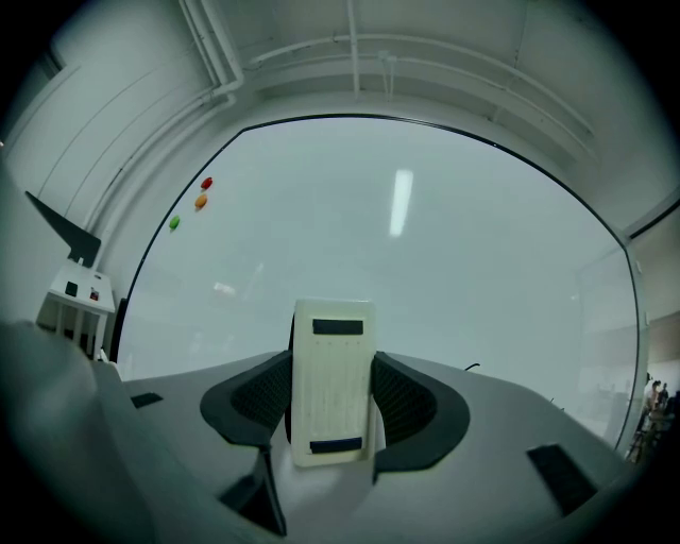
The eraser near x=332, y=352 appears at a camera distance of 9.9cm.
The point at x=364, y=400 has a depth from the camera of 9.5cm.
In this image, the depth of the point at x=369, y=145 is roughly 20.2cm.
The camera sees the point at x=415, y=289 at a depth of 12.3cm.
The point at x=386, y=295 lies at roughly 12.6cm from the camera.
